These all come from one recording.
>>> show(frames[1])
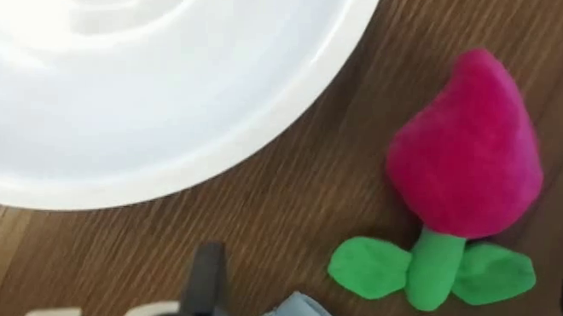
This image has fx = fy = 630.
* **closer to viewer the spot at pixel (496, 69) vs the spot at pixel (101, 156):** The spot at pixel (101, 156)
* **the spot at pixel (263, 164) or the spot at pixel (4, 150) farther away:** The spot at pixel (263, 164)
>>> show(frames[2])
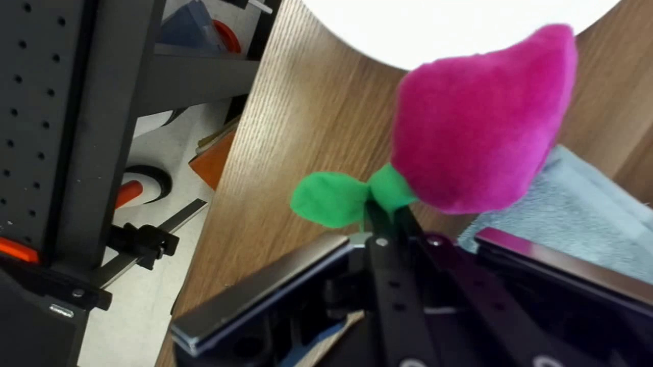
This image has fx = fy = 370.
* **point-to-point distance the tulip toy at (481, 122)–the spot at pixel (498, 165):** 16 millimeters
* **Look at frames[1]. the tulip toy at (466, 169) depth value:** 242 millimeters
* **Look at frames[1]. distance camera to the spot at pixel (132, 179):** 200 millimeters
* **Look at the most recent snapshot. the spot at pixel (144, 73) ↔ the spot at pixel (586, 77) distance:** 317 millimeters
